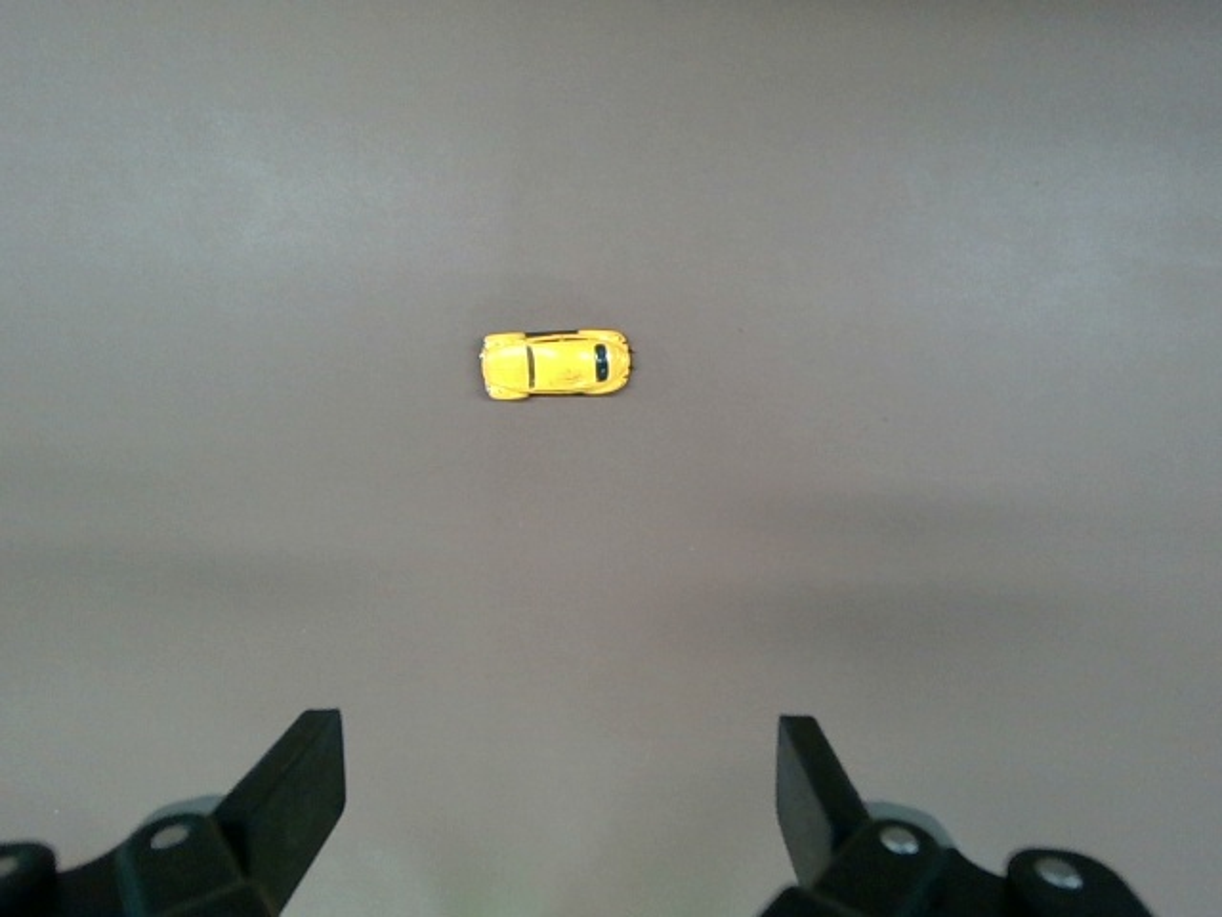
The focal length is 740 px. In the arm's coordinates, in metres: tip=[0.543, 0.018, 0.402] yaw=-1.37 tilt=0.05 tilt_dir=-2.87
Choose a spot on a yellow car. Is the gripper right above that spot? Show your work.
Yellow car: at (587, 362)
Going straight down, the gripper lands at: (594, 452)
Gap right in the picture ≈ -0.004 m
Gap up in the picture ≈ 0.070 m
Picture right, in the arm's axes = (cos(yaw), sin(yaw)) = (cos(-1.37), sin(-1.37)) = (0.199, -0.980)
Picture up, in the arm's axes = (-sin(yaw), cos(yaw)) = (0.980, 0.199)
Move = gap right × picture right + gap up × picture up = -0.004 × (0.199, -0.980) + 0.070 × (0.980, 0.199) = (0.068, 0.018) m
New position = tip + move = (0.543, 0.018) + (0.068, 0.018) = (0.611, 0.036) m
Length of the move = √(0.068² + 0.018²) = 0.070 m
Lined up (within 0.02 m)? 0.070 ≥ 0.02, so no
